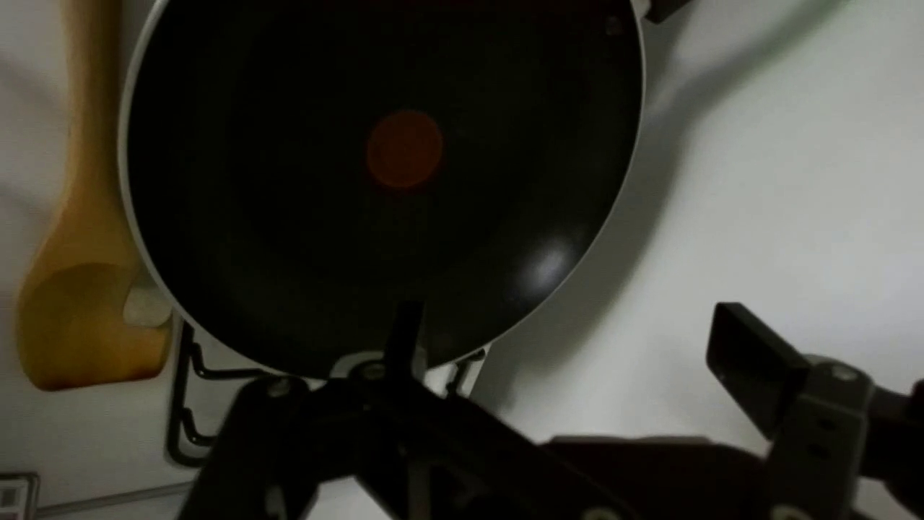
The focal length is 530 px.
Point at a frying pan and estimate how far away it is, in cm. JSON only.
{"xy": [377, 145], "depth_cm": 28.5}
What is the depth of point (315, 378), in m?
0.291
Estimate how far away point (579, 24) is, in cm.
27.8
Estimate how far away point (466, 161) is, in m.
0.320
